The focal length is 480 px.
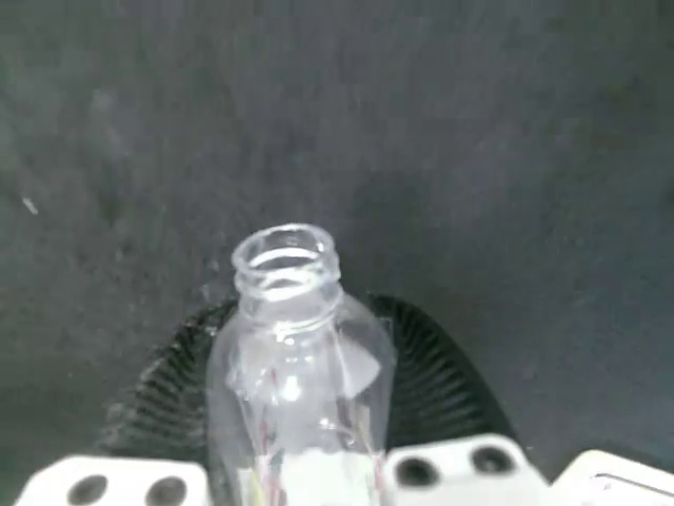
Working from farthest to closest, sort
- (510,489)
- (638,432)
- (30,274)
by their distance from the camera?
(638,432), (30,274), (510,489)

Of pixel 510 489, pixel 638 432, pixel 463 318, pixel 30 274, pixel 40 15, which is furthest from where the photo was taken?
pixel 638 432

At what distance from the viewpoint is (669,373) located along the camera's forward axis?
16.5 centimetres

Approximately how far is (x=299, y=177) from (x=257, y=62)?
0.029 m

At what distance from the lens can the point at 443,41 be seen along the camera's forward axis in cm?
11.4

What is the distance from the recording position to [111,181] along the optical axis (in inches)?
4.57

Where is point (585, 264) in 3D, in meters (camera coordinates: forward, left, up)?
(0.143, -0.076, -0.005)

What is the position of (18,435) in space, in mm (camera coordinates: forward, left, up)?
(141, 92, -56)

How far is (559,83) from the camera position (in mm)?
121

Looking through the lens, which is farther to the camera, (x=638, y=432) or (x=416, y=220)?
(x=638, y=432)

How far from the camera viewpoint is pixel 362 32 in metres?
0.110

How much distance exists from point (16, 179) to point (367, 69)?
0.087m

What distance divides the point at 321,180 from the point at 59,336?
3.26 inches

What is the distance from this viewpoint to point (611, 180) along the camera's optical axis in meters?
0.134

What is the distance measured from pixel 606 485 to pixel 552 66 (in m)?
0.158

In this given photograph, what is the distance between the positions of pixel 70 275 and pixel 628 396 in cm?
18.2

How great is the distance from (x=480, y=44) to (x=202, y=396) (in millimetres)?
102

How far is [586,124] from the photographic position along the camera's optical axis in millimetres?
126

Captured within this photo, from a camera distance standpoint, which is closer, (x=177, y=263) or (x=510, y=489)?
(x=510, y=489)

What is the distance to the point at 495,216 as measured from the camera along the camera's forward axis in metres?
0.133

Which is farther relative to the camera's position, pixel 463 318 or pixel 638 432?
pixel 638 432

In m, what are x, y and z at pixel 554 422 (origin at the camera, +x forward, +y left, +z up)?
(0.167, -0.078, -0.061)

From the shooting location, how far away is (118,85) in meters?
0.108
